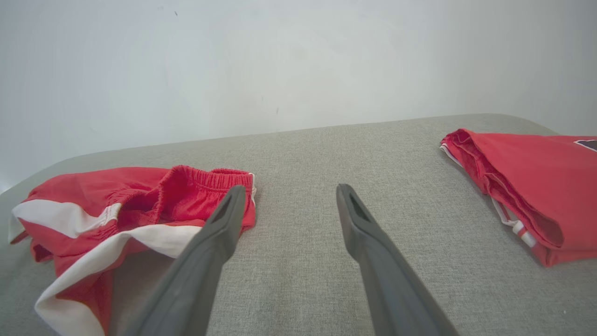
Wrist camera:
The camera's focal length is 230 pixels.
Give the 3D distance separating the spot at pixel (389, 263) and the spot at pixel (383, 306).
0.5 inches
Is the camera closer to the spot at pixel (510, 33) than to the spot at pixel (551, 167)?
a) Yes
b) No
b) No
How far from the camera would you say the spot at pixel (478, 272) is?
a) 13.1 inches
b) 6.5 inches
b) 6.5 inches
